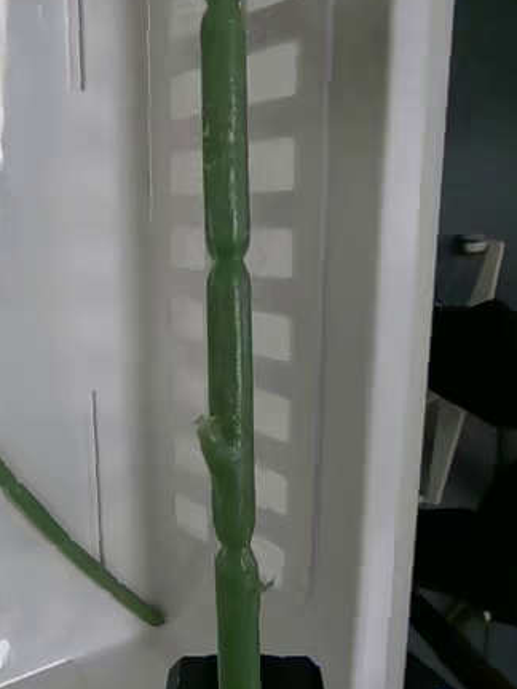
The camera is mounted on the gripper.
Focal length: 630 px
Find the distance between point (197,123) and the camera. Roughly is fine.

8 inches

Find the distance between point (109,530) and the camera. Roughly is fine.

9 inches

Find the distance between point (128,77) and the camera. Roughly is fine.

8 inches

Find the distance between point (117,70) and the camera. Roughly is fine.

8 inches

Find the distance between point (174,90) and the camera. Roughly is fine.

8 inches

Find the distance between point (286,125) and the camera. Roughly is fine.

7 inches

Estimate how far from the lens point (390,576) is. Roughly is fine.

7 inches

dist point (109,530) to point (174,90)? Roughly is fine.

6 inches

